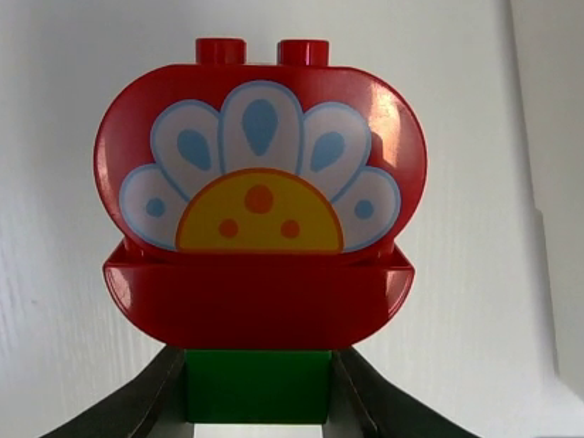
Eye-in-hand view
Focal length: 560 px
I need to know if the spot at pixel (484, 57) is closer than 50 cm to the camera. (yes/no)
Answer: Yes.
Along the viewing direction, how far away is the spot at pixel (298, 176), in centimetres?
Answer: The spot at pixel (298, 176) has a depth from the camera of 10.6 cm.
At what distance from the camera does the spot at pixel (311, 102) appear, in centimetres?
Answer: The estimated depth of the spot at pixel (311, 102) from the camera is 10.2 cm.
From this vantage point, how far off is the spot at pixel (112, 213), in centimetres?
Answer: The spot at pixel (112, 213) sits 10.6 cm from the camera.
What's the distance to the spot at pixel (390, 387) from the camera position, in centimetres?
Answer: From where the picture was taken, the spot at pixel (390, 387) is about 10.0 cm away.
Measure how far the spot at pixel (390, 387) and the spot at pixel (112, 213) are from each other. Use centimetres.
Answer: The Euclidean distance from the spot at pixel (390, 387) to the spot at pixel (112, 213) measures 6.1 cm.
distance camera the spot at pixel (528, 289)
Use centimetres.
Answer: The photo places the spot at pixel (528, 289) at a depth of 28.8 cm.
